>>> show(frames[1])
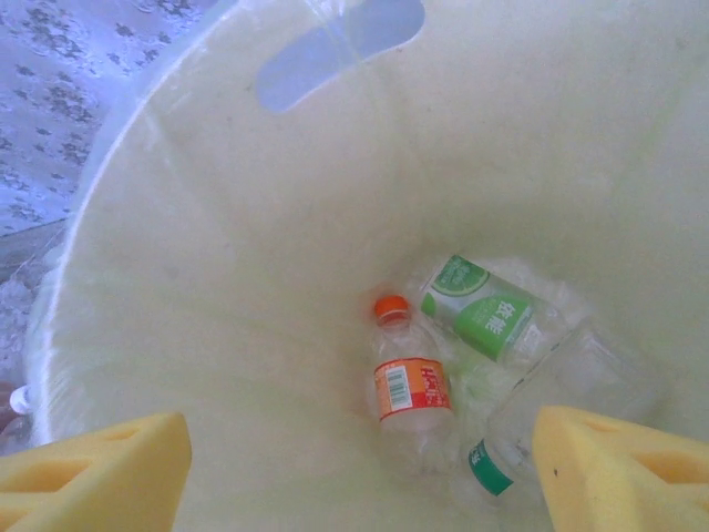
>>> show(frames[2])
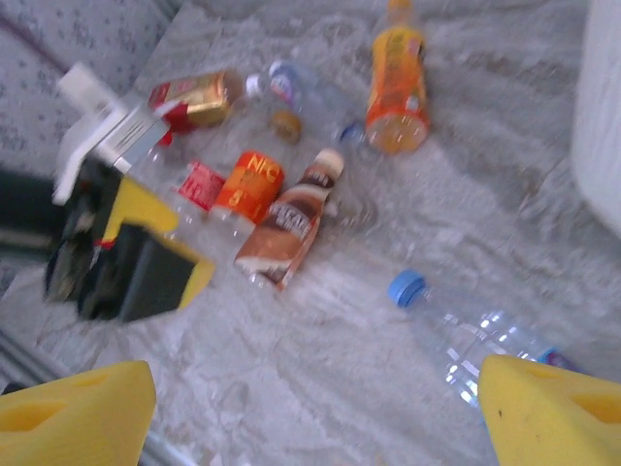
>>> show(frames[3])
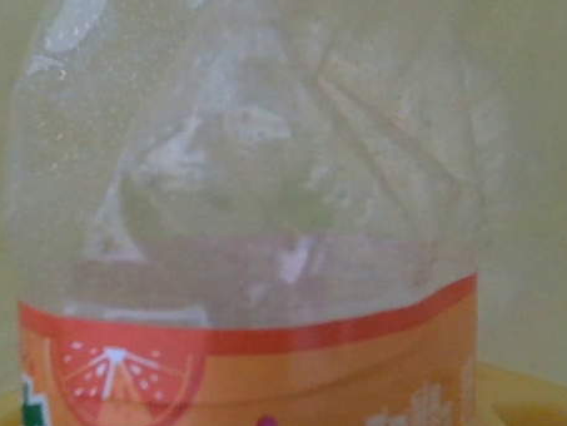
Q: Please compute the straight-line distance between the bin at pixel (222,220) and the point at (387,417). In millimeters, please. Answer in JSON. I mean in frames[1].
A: {"estimate_mm": 199}
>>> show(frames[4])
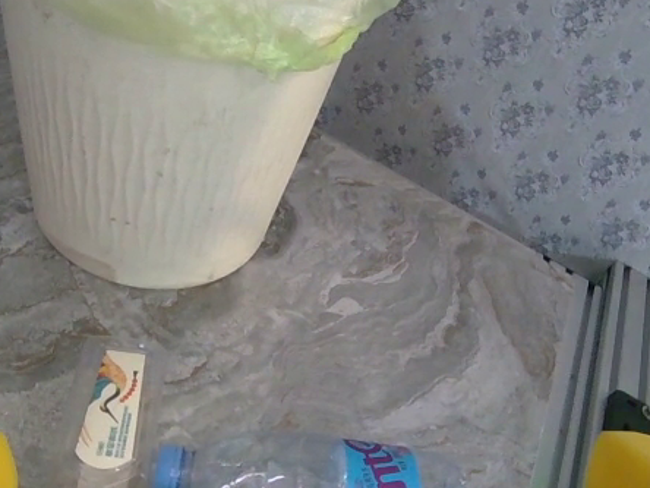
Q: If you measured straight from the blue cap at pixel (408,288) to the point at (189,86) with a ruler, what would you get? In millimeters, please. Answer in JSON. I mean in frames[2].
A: {"estimate_mm": 415}
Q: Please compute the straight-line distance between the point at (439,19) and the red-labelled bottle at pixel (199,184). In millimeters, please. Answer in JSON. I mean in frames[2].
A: {"estimate_mm": 363}
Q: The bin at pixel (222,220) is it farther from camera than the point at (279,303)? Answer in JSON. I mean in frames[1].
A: {"estimate": false}
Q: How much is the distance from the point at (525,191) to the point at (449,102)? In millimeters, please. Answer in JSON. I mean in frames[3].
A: {"estimate_mm": 60}
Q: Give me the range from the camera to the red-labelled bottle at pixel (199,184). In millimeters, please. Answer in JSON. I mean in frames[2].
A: {"estimate_mm": 448}
